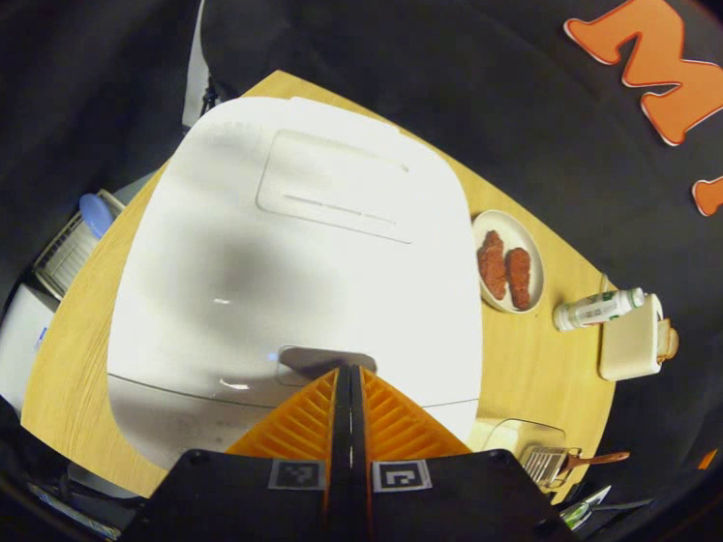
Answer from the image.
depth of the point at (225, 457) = 0.066 m
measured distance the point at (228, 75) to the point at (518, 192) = 0.830 m
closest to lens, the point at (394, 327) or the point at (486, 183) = the point at (394, 327)
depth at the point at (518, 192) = 0.619 m
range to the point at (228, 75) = 0.634 m
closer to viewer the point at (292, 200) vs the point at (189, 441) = the point at (189, 441)
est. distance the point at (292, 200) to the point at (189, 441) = 0.177 m
